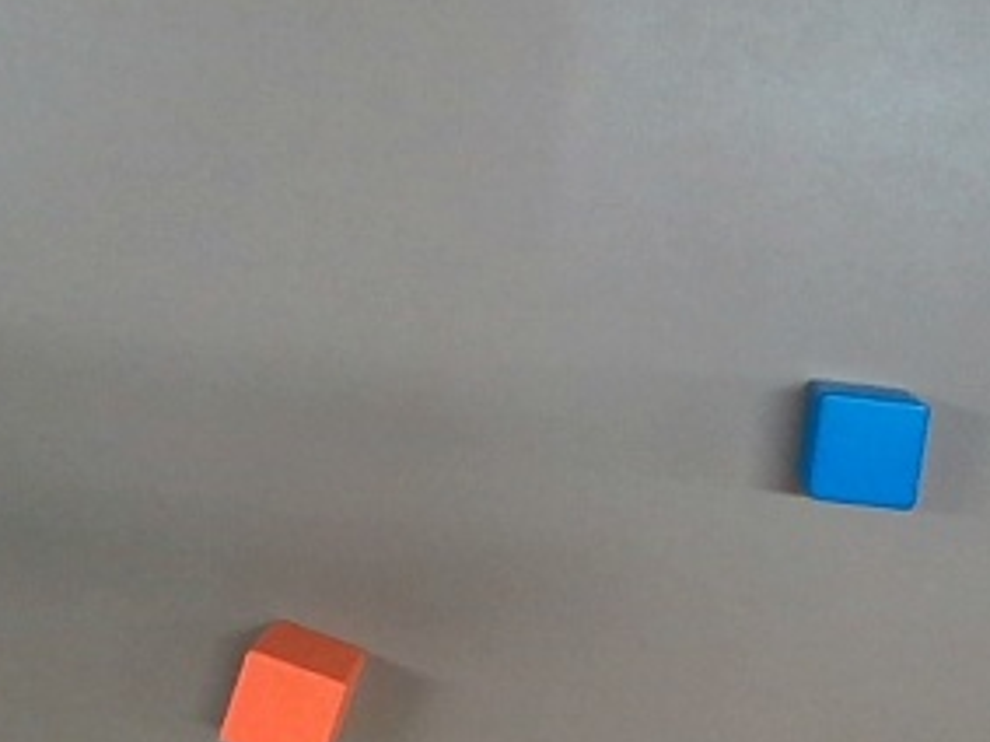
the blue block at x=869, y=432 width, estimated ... 5.3 cm.
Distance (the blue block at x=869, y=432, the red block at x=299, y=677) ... 28.8 cm.
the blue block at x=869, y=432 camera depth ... 61.0 cm.
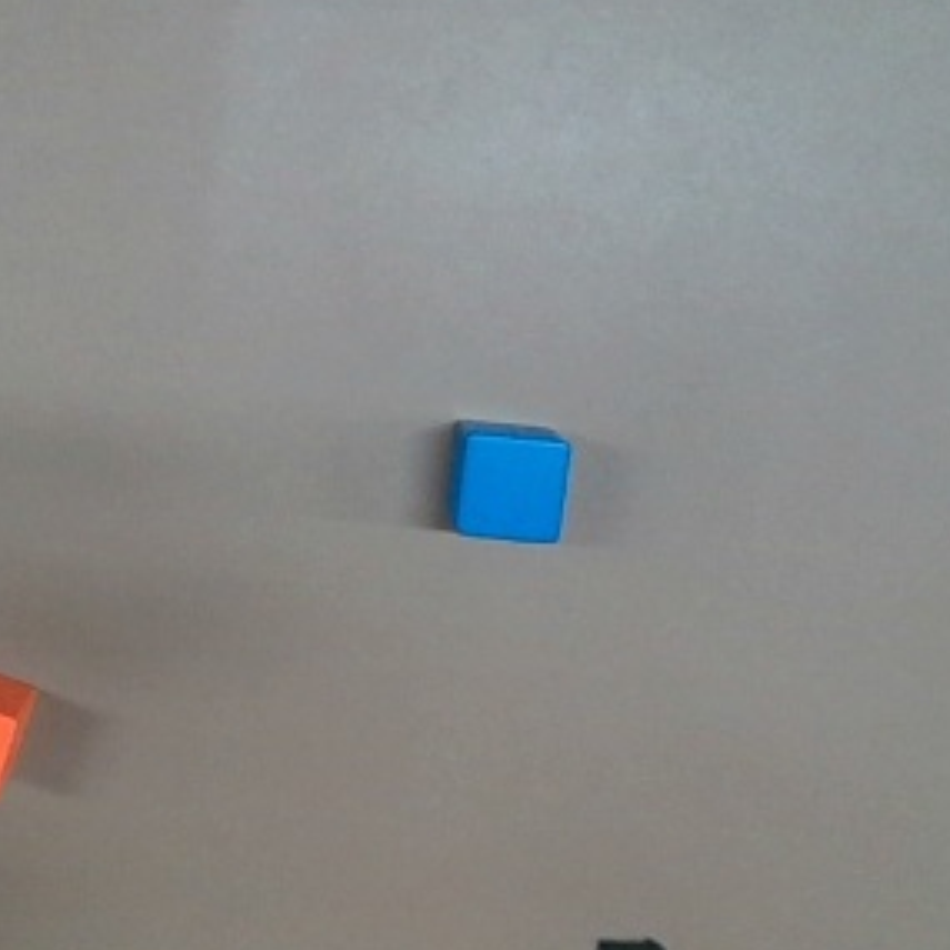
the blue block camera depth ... 60.4 cm.
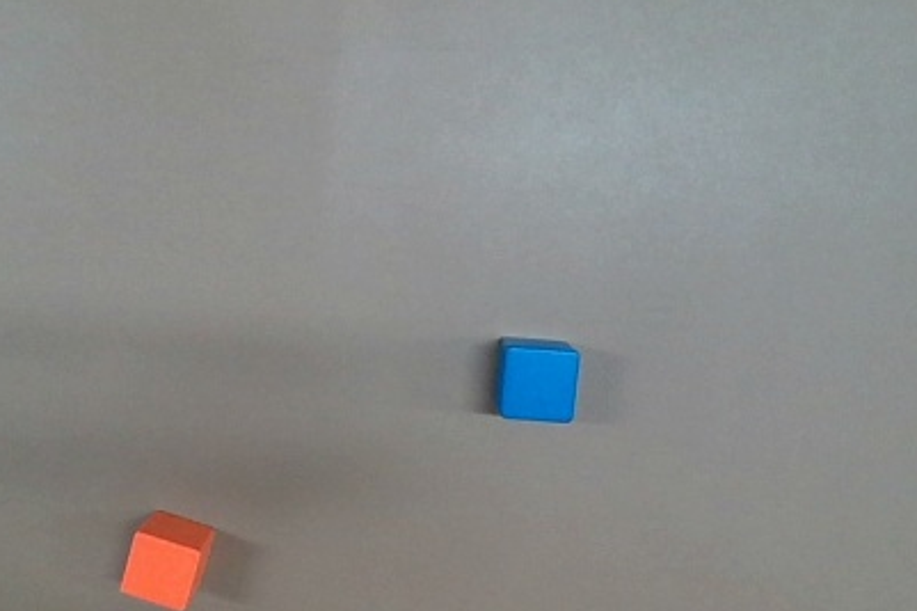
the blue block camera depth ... 59.2 cm.
